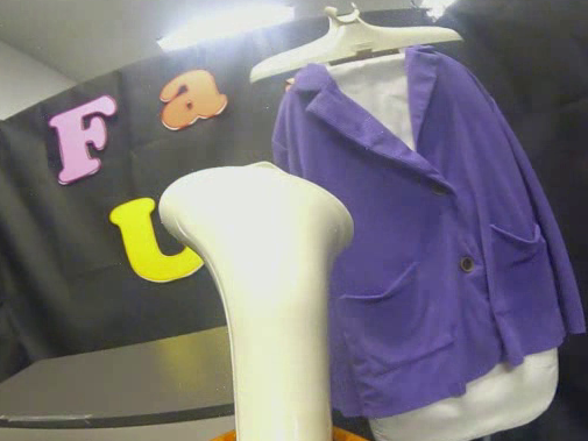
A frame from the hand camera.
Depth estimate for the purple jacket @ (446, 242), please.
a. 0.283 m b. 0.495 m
b

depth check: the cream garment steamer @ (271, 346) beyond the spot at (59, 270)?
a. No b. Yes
a

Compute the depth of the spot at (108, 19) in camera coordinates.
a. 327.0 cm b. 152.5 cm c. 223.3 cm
c

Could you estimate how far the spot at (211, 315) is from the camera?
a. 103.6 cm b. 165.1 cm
a

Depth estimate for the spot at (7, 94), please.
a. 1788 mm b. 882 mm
a

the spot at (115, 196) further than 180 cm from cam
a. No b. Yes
a

